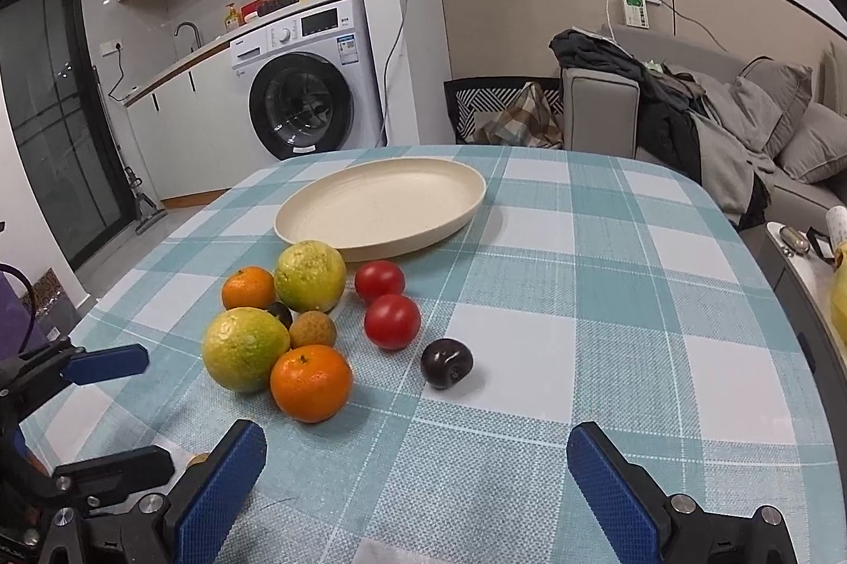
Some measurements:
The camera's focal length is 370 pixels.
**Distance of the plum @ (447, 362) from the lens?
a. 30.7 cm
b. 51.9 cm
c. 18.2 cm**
c

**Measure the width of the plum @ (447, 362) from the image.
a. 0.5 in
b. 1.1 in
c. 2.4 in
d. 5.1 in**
b

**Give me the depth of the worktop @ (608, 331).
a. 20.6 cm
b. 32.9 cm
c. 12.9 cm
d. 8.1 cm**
a

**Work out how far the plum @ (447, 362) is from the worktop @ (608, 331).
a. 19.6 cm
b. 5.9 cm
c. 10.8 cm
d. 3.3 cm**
c

